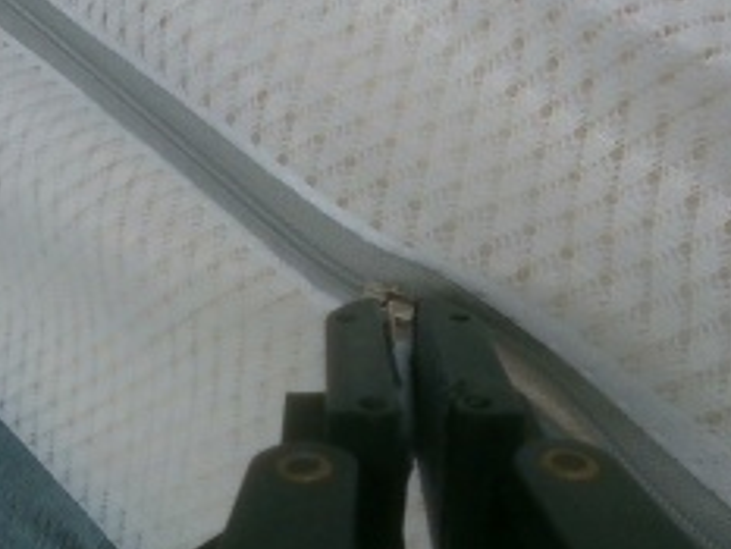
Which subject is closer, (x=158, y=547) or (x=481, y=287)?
(x=481, y=287)

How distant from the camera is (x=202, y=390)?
0.16 metres

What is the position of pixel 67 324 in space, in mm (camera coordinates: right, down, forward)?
(-77, 13, 173)

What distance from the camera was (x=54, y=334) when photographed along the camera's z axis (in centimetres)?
17.4

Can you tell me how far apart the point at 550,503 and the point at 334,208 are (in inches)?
3.68

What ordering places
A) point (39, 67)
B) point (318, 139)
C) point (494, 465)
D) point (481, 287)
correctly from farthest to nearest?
point (39, 67), point (318, 139), point (481, 287), point (494, 465)

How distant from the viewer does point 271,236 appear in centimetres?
15.6

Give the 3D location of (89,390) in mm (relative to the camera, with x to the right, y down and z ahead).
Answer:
(-70, 30, 170)

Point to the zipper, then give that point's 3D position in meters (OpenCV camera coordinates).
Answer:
(189, 152), at (-0.043, -0.030, 0.165)

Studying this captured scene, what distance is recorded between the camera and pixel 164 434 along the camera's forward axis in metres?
0.16

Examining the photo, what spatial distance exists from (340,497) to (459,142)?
9.4 cm

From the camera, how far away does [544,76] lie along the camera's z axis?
137mm

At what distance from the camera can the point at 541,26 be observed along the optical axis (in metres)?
0.14

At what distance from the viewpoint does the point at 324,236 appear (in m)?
0.15

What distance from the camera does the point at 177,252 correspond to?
0.16 metres

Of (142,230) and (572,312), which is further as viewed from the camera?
(142,230)

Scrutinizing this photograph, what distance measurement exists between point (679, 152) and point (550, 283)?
3.3 centimetres

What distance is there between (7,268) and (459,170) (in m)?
0.12
